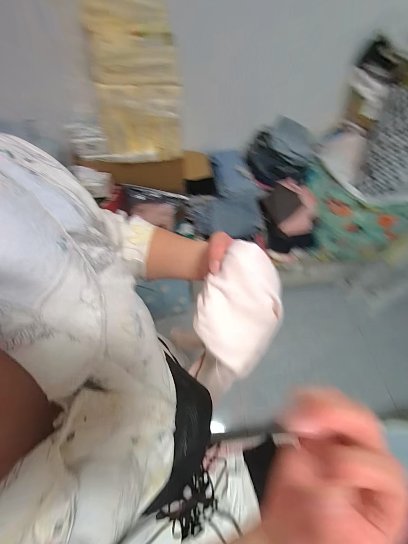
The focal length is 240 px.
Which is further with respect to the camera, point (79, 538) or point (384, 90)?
point (384, 90)

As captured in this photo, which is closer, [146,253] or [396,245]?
[146,253]

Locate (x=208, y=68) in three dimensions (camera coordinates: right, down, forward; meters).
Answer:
(0.014, -0.664, 0.786)

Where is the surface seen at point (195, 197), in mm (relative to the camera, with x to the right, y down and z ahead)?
(-43, -353, 1140)

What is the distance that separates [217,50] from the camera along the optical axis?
721 millimetres

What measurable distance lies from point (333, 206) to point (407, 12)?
2.391ft

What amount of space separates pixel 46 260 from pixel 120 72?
760 mm

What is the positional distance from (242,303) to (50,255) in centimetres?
18.4

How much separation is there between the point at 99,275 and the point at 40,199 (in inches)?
3.30

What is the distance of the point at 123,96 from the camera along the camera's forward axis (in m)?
0.74

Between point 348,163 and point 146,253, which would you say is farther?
point 348,163

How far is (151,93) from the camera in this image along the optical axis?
742 millimetres

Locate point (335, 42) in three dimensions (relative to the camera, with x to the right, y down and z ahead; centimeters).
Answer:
(54.4, -95.5, 101.3)

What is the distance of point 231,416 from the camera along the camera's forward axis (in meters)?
1.11

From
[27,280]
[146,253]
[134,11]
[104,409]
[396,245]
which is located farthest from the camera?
[396,245]

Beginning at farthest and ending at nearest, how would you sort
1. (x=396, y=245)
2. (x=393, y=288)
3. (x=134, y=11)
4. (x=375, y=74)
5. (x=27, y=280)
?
(x=393, y=288)
(x=396, y=245)
(x=375, y=74)
(x=134, y=11)
(x=27, y=280)

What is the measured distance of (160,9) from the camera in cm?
65.2

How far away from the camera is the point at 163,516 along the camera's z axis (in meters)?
0.52

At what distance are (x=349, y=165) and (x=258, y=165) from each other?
0.38 m

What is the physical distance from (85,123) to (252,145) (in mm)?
708

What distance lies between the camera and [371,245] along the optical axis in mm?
1107

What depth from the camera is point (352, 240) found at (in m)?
1.10

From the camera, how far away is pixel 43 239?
18.3 cm
